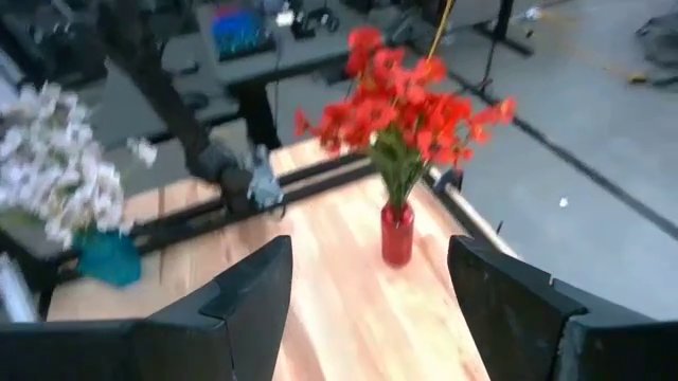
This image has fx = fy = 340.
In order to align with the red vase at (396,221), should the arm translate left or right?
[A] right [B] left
A
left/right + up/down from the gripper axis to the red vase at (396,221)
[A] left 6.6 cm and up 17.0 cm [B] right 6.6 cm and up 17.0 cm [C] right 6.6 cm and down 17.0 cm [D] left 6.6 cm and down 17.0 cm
C
